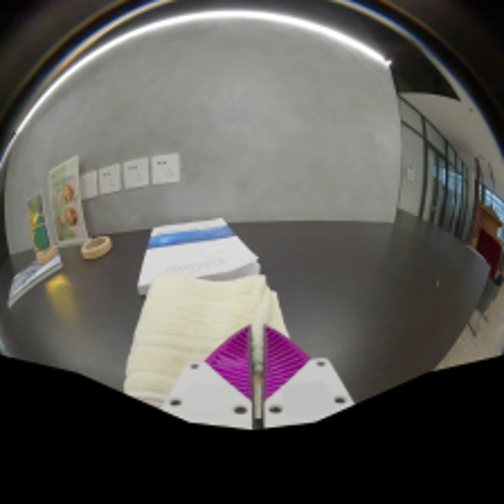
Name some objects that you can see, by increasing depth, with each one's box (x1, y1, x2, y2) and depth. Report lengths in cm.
1. tape roll: [81, 236, 112, 259], 38.7 cm
2. white booklet: [137, 218, 261, 295], 40.6 cm
3. white wall socket: [99, 164, 122, 194], 47.4 cm
4. white wall socket: [124, 158, 148, 189], 49.2 cm
5. white wall socket: [151, 153, 180, 184], 51.3 cm

